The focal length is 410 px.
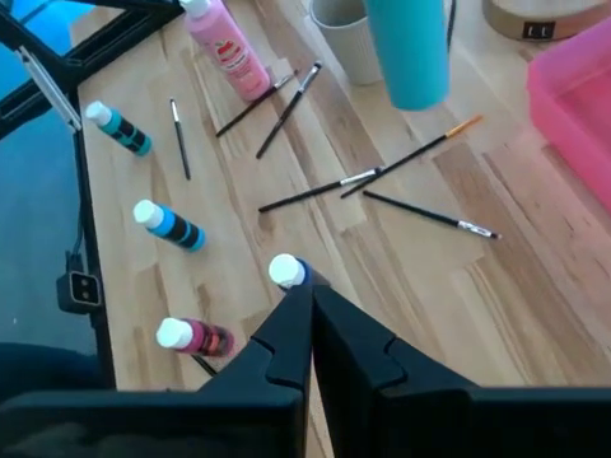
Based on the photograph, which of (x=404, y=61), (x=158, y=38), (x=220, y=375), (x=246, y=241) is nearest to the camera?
(x=220, y=375)

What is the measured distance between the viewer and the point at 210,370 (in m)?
0.454

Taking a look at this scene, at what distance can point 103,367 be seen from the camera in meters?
0.507

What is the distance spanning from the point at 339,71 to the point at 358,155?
129mm

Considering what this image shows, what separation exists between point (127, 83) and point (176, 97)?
12.3cm

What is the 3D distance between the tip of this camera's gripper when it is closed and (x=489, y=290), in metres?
0.331

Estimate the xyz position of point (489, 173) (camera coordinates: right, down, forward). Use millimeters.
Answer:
(185, -56, 429)

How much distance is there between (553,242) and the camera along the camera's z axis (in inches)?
15.34

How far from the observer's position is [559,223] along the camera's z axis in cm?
39.3

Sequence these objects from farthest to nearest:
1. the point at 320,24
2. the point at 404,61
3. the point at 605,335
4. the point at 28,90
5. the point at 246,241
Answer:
1. the point at 28,90
2. the point at 246,241
3. the point at 320,24
4. the point at 605,335
5. the point at 404,61

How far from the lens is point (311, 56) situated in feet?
1.842

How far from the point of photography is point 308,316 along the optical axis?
83mm

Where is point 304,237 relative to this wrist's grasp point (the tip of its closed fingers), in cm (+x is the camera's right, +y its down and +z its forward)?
(-0.4, -0.9, 36.4)

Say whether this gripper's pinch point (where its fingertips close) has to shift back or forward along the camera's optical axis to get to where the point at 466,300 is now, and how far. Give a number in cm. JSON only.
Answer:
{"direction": "forward", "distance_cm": 28.7}

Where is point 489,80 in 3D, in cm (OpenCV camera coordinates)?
(20.0, -16.2, 46.3)

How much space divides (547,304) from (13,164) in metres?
2.540

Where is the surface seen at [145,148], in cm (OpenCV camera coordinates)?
(-24.0, -12.1, 60.3)

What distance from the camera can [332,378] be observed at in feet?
0.264

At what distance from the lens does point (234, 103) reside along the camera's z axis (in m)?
0.579

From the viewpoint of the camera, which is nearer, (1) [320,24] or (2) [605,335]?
(2) [605,335]

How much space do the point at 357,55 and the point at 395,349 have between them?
44.6 centimetres

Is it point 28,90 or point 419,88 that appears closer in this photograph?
point 419,88

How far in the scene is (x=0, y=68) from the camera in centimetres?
258.3

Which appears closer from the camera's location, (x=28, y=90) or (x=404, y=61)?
(x=404, y=61)

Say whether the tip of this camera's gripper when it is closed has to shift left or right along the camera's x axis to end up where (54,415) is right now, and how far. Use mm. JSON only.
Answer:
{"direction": "left", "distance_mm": 24}

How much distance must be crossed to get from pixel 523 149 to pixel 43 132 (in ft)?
7.841

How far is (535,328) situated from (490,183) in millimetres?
144
